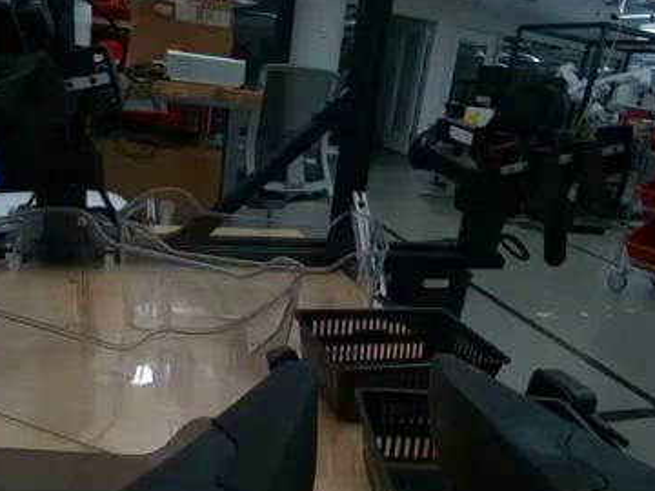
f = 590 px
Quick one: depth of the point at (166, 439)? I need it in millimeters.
Approximately 403 millimeters

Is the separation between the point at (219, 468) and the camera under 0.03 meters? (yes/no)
No

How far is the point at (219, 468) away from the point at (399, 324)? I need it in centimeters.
Approximately 51.3 centimeters

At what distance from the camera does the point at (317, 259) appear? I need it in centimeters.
Approximately 80.1 centimeters

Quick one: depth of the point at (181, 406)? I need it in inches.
Approximately 17.5 inches

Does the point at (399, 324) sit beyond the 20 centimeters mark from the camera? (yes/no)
Yes

